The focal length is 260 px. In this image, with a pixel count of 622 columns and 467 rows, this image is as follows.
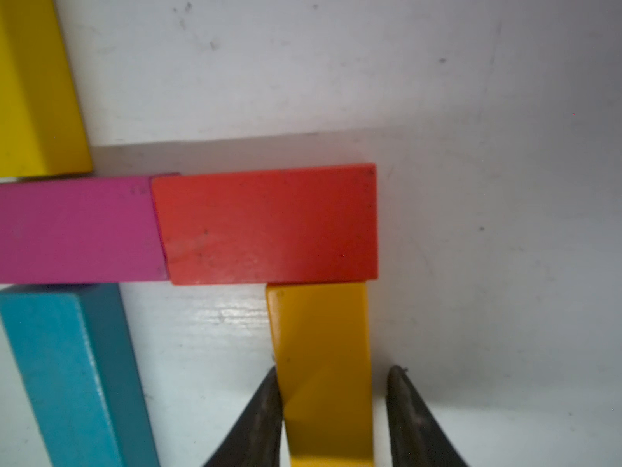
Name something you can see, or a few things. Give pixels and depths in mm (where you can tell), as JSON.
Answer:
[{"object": "red block", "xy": [270, 224], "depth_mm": 73}, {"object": "yellow block", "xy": [11, 88]}, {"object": "magenta block", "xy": [63, 231], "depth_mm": 81}, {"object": "blue block", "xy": [63, 364], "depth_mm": 95}, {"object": "amber block", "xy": [318, 323], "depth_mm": 77}]

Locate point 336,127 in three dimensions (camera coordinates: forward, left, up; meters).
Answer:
(0.075, -0.008, 0.029)

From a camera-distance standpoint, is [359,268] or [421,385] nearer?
[359,268]

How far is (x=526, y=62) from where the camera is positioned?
0.213 feet

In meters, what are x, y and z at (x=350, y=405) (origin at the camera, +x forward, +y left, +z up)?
(0.082, -0.013, -0.050)

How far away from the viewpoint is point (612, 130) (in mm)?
66

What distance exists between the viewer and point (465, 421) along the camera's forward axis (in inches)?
3.68

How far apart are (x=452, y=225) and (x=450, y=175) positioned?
0.56 inches

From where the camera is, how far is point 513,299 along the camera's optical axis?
8.1cm

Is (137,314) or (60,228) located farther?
(137,314)

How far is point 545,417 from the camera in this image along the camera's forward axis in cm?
8.9

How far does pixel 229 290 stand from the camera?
0.093 metres

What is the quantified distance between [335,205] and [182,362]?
84 mm

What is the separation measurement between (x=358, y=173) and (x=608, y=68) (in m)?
0.071

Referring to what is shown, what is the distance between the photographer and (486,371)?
3.45 inches

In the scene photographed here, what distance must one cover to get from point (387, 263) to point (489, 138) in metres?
0.044

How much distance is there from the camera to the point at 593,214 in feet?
0.235
